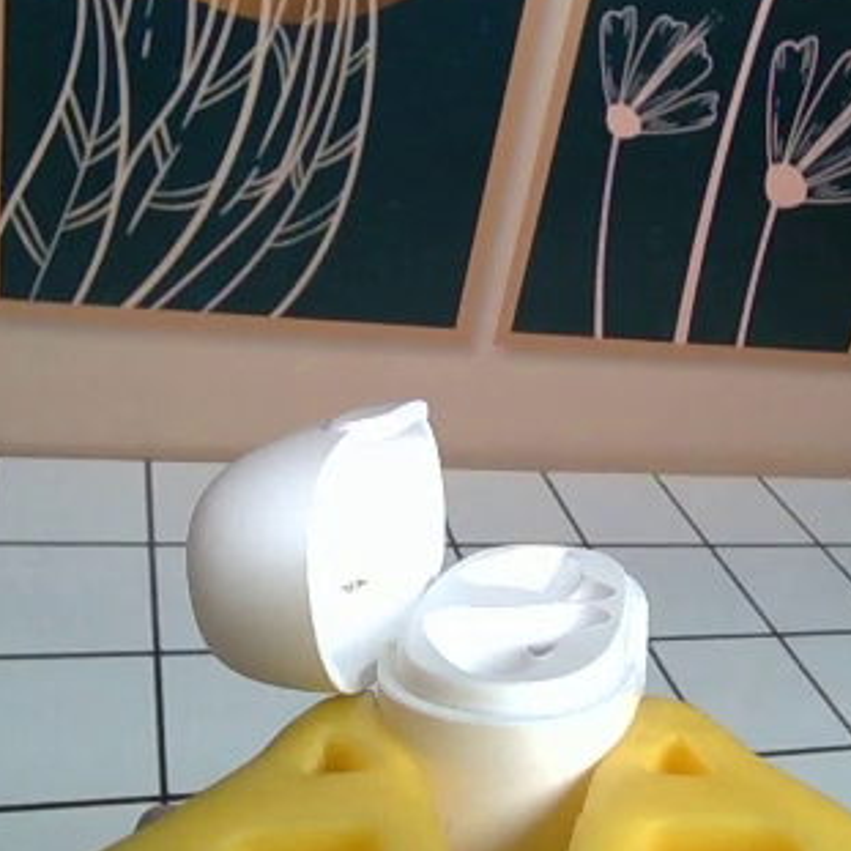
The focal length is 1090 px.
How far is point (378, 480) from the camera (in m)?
0.097
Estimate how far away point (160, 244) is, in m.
0.696
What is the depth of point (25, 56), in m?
0.622
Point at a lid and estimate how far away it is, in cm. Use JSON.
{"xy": [316, 545], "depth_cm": 8.4}
